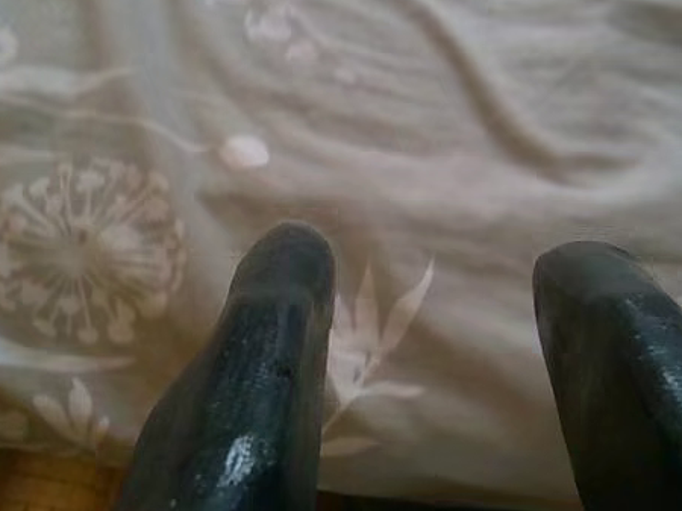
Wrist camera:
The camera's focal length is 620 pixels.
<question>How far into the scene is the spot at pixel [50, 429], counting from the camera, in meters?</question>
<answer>0.280 m</answer>
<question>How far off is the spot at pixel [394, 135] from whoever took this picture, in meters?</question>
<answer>0.280 m</answer>
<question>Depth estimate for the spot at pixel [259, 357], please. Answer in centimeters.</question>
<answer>6.5 cm</answer>
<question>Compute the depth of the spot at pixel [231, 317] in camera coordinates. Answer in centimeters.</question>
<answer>7.2 cm</answer>
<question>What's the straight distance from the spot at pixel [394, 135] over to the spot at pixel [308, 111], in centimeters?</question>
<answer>4.1 cm</answer>
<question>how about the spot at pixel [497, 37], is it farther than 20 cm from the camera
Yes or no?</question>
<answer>yes</answer>
